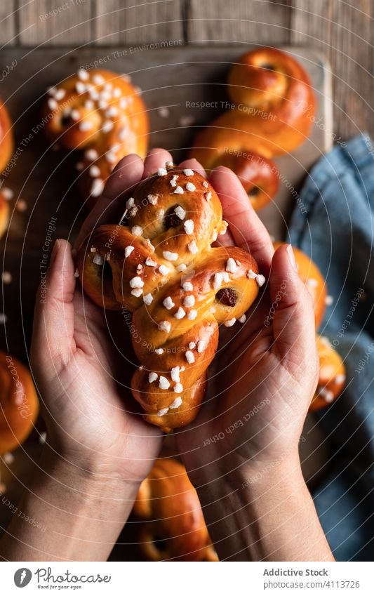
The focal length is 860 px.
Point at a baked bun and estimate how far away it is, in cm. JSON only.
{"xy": [170, 288], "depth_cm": 49.5}
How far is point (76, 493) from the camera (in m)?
0.559
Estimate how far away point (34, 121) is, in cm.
64.7
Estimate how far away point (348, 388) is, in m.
0.627
